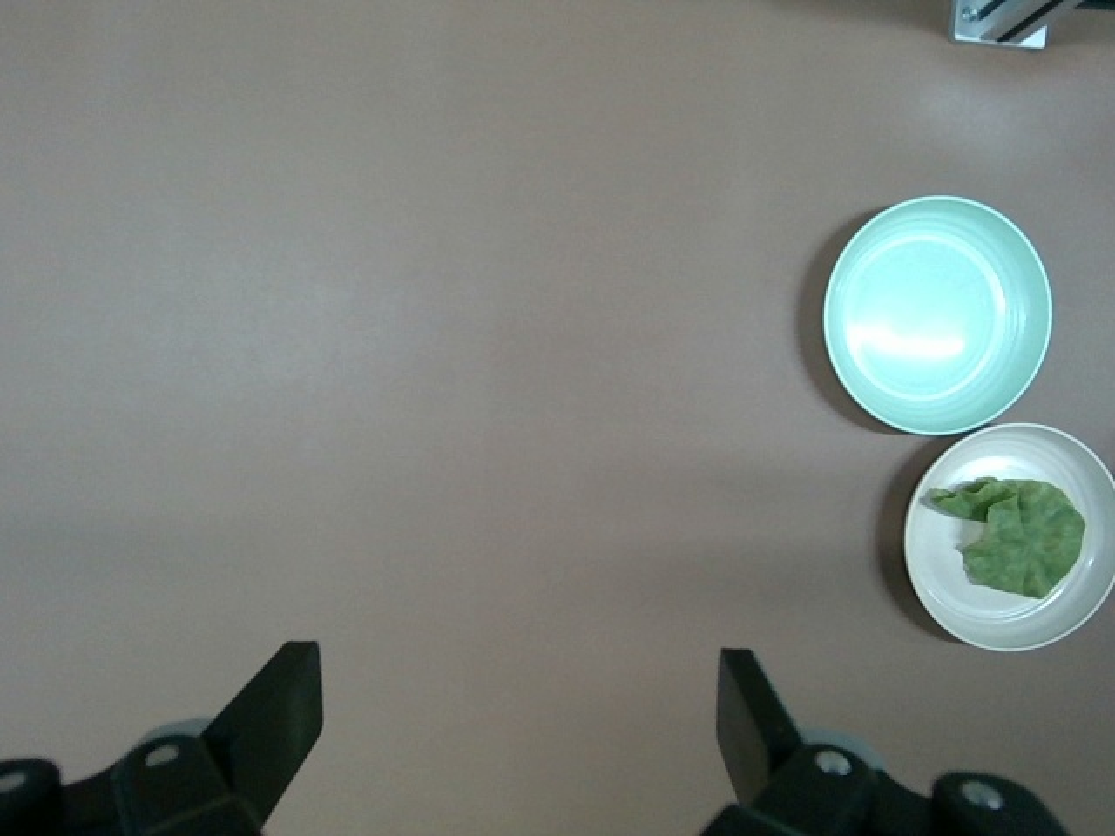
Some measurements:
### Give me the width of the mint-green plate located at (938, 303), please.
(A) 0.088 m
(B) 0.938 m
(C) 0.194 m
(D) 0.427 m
(C) 0.194 m

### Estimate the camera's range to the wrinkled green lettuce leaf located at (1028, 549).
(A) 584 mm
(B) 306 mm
(A) 584 mm

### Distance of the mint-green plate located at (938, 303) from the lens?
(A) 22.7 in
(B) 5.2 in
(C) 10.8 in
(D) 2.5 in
(A) 22.7 in

